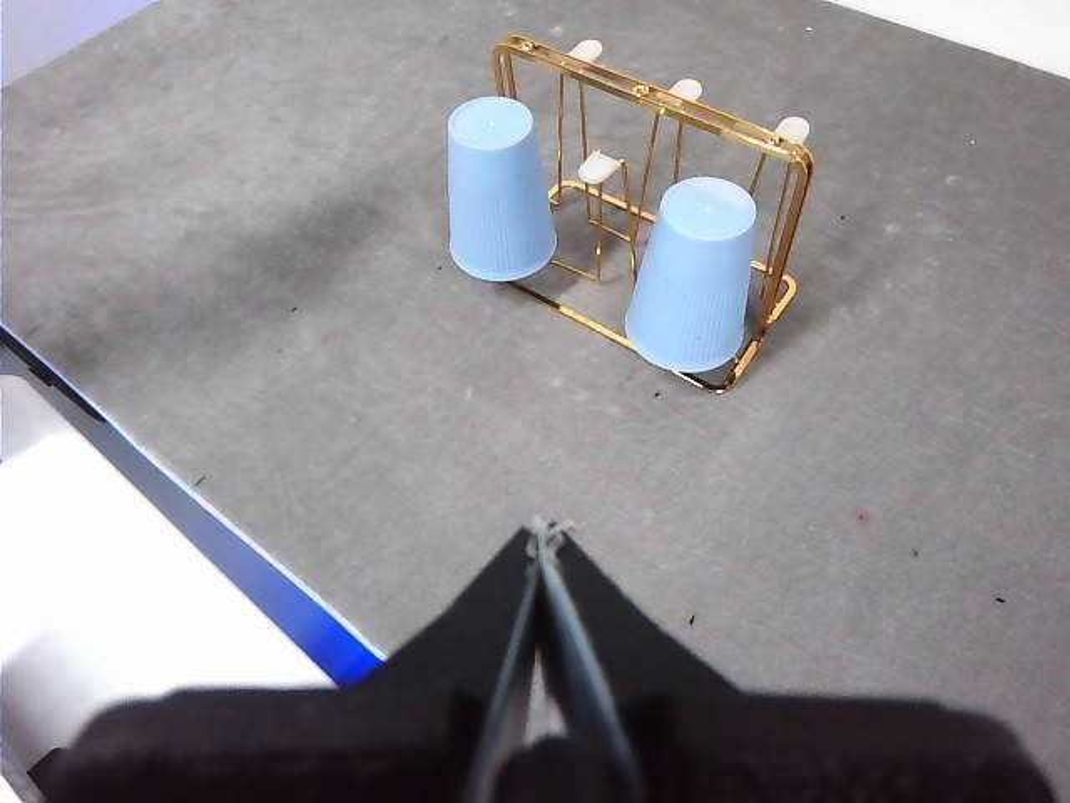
**Question:** Is the blue cup seen at (504, 238) more than 11cm wide, edge to edge? (yes/no)
**Answer:** no

**Question:** What is the length of the blue cup seen at (504, 238) at its widest or tallest, whichever is longer in cm?
**Answer:** 11.8cm

